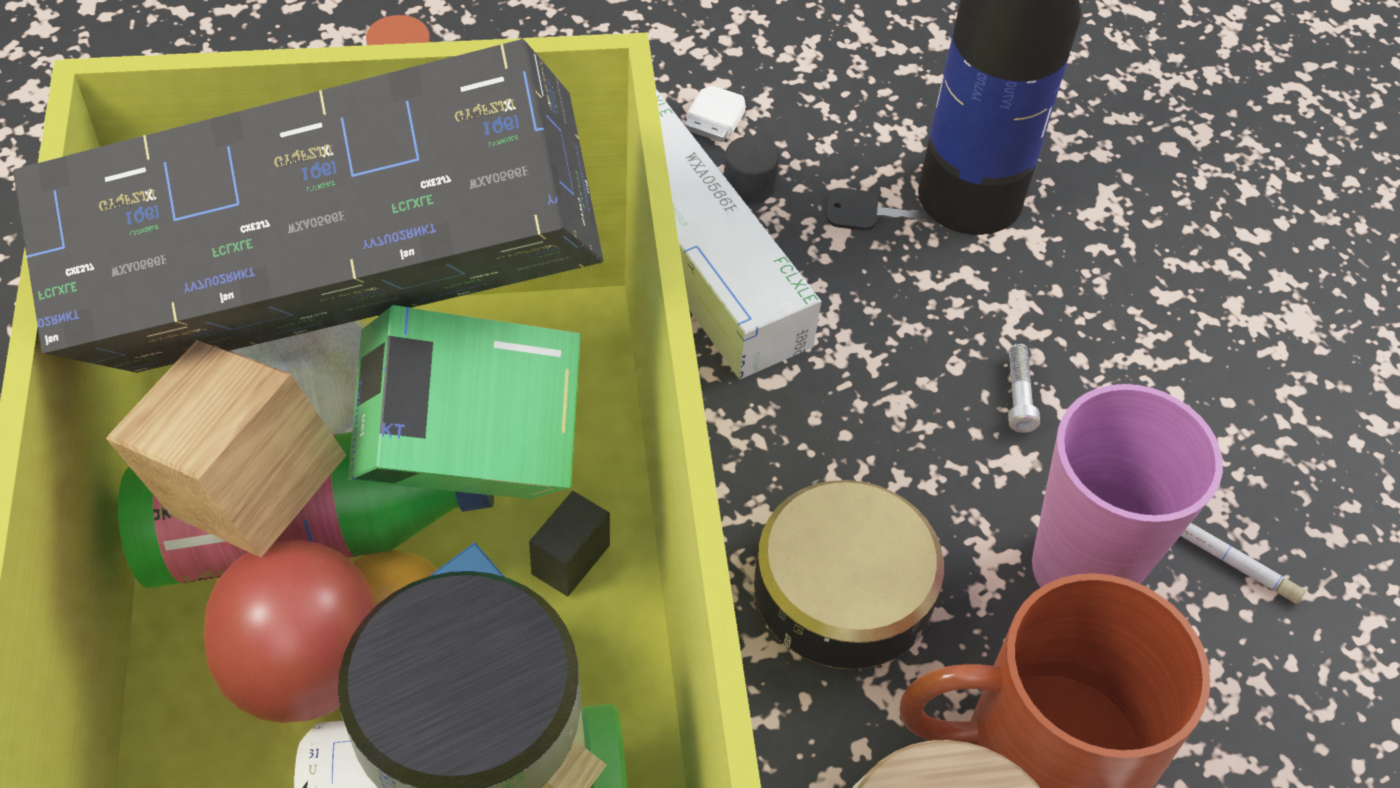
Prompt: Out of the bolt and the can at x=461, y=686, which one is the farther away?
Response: the bolt

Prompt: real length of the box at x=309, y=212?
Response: approximately 21.6 centimeters

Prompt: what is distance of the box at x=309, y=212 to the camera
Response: approximately 60.6 centimeters

